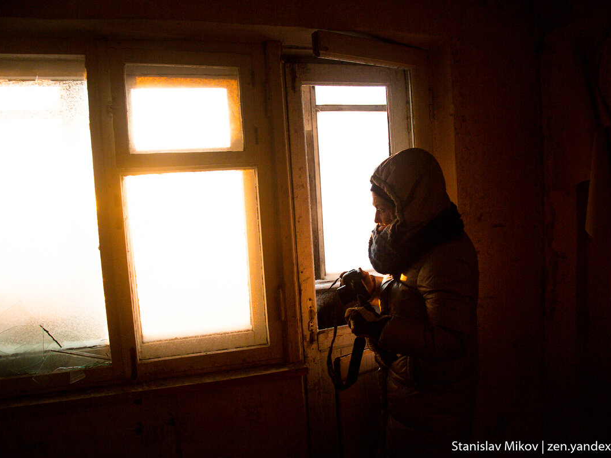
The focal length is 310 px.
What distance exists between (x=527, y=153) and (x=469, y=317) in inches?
45.5

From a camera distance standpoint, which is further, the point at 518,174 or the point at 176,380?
the point at 518,174

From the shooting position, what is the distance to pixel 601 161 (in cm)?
150

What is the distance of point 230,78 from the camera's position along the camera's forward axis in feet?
4.97

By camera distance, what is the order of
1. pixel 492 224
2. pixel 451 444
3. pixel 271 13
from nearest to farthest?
1. pixel 451 444
2. pixel 271 13
3. pixel 492 224

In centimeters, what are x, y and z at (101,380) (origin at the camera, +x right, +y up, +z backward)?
(-92, -68, -142)

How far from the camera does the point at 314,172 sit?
6.53 ft

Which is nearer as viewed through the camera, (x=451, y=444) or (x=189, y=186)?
(x=451, y=444)

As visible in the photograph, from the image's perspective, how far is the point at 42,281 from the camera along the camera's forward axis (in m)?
1.44

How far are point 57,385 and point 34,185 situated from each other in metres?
0.90

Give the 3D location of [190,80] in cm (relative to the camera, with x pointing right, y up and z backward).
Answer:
(-54, 70, -148)

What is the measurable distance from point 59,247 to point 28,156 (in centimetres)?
42

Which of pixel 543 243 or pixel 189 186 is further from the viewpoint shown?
pixel 543 243

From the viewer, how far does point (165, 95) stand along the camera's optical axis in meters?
1.47

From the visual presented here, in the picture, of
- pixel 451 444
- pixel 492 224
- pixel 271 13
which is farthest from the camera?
pixel 492 224

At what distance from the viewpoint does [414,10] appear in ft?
5.07

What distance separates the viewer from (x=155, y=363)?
146 centimetres

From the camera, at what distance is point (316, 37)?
144 cm

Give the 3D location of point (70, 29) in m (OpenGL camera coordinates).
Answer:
(-1.00, 0.85, -1.35)

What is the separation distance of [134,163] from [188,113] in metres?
0.34

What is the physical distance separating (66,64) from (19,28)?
19cm

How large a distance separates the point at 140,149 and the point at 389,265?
1213 millimetres

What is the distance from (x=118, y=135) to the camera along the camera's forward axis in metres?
1.39
